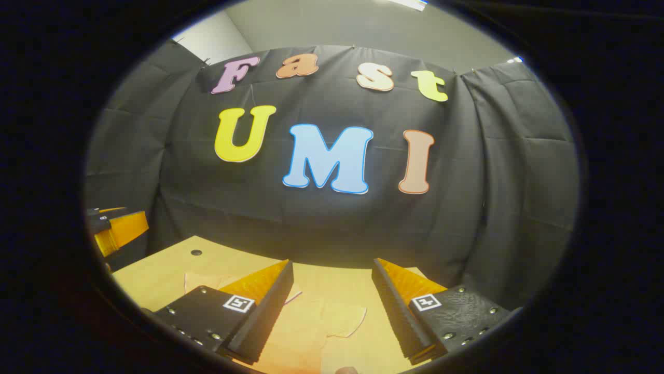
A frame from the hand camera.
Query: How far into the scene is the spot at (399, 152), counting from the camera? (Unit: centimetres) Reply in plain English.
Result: From the viewpoint of this photo, the spot at (399, 152) is 63.1 centimetres away.
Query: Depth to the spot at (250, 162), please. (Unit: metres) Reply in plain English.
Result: The spot at (250, 162) lies at roughly 0.647 metres from the camera.
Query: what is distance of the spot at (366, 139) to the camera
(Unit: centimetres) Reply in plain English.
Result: Relative to the camera, the spot at (366, 139) sits at a depth of 63.2 centimetres.
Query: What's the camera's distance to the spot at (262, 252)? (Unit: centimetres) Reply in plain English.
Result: The spot at (262, 252) lies at roughly 65.3 centimetres from the camera.
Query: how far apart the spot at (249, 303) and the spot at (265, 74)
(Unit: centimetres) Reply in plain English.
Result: Taking depth into account, the spot at (249, 303) and the spot at (265, 74) are 101.7 centimetres apart.
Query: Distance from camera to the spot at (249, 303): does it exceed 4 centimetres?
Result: yes
